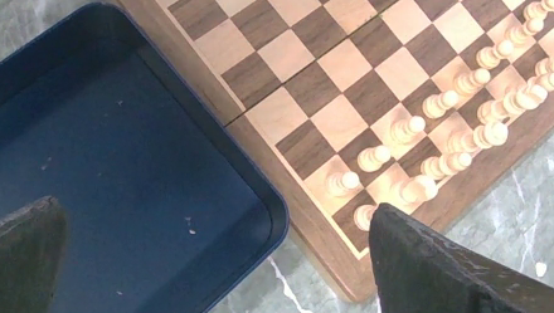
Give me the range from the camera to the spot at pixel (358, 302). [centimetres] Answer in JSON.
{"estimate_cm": 35.8}
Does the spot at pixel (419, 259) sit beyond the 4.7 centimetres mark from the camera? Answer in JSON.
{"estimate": true}
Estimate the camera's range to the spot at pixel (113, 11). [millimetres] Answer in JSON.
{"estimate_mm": 328}
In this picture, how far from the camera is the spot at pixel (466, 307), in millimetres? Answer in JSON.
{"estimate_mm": 89}
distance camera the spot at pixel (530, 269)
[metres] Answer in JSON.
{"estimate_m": 0.414}
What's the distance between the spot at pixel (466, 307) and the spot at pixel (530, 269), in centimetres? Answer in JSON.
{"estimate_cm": 36.5}
